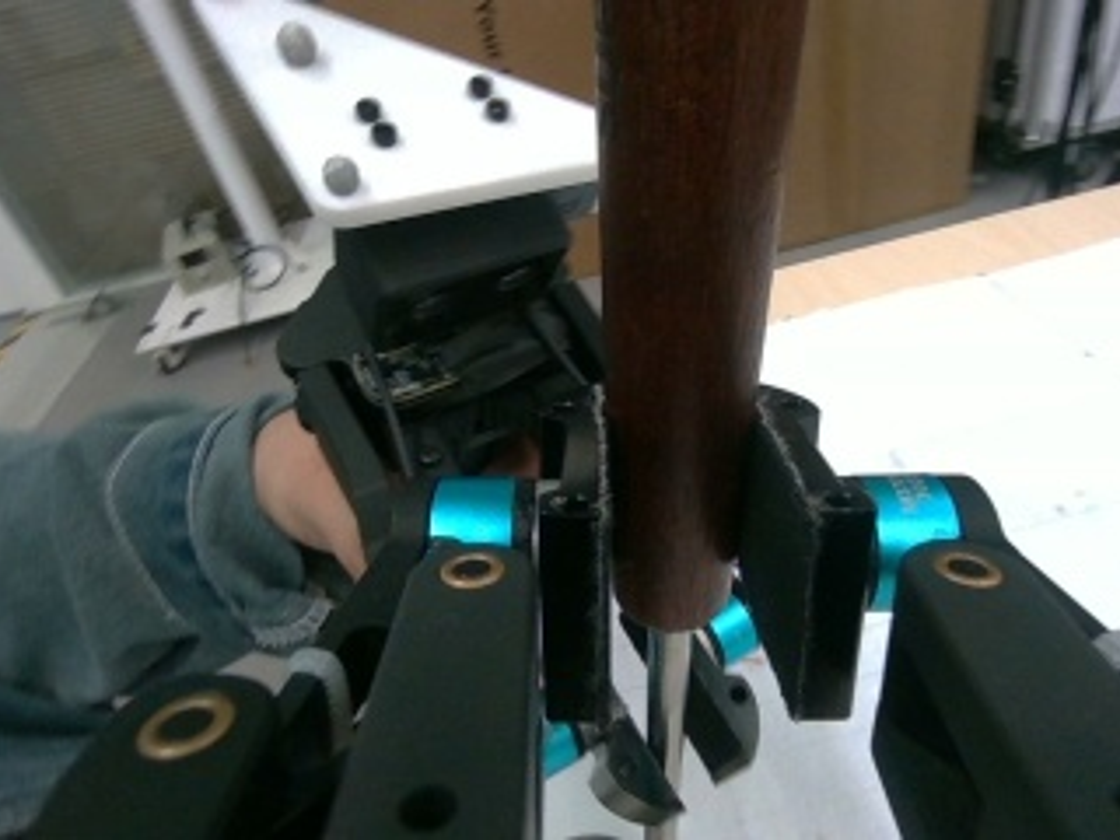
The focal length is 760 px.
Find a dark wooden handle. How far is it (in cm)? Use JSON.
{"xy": [701, 57], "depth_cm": 6.6}
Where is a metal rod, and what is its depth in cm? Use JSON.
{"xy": [670, 656], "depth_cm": 13.2}
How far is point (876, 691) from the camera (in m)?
0.273
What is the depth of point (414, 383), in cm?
16.8
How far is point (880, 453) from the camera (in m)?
0.369
